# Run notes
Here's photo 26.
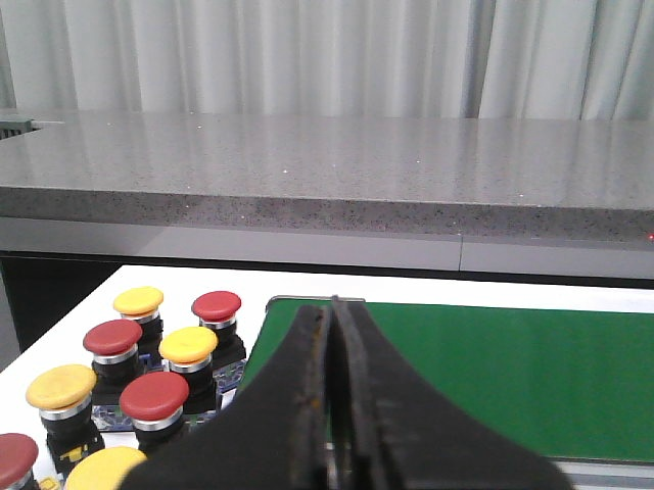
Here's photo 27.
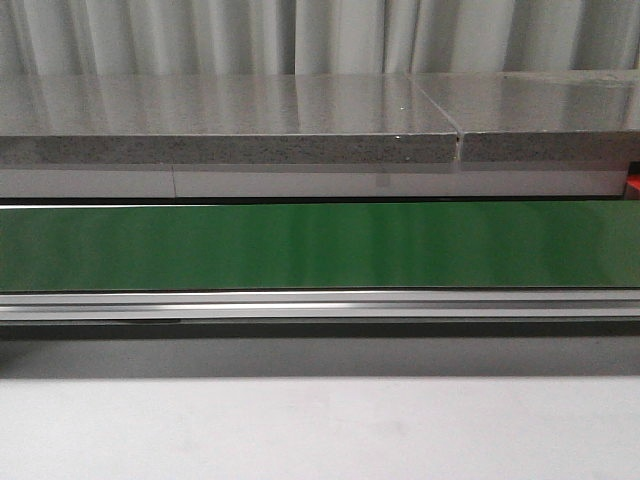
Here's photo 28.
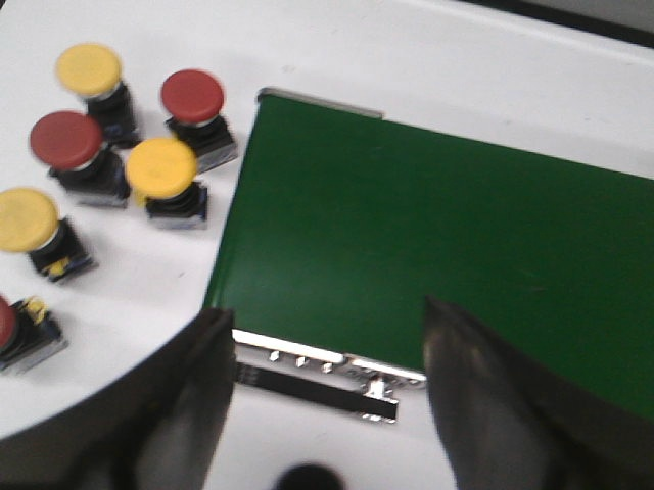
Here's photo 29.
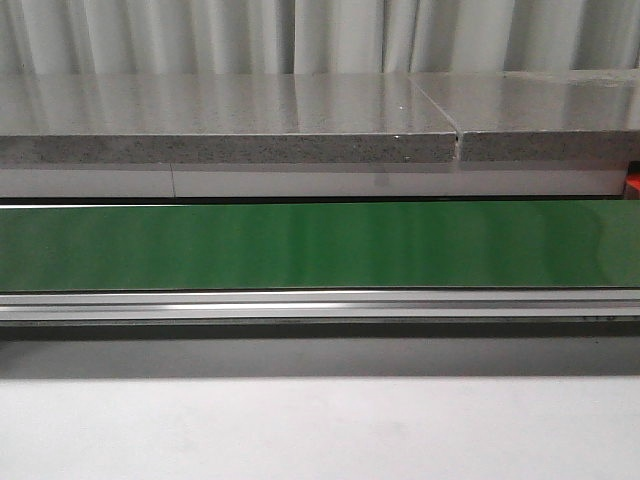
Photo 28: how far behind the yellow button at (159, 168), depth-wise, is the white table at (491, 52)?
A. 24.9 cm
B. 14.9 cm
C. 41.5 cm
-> B. 14.9 cm
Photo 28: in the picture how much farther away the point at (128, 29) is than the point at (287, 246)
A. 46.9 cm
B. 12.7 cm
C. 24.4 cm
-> B. 12.7 cm
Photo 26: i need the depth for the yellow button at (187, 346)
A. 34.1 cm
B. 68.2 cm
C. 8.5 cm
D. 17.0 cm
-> A. 34.1 cm
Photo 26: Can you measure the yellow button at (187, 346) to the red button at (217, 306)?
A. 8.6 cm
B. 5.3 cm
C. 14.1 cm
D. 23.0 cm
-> B. 5.3 cm
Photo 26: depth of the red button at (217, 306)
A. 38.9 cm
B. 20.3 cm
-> A. 38.9 cm
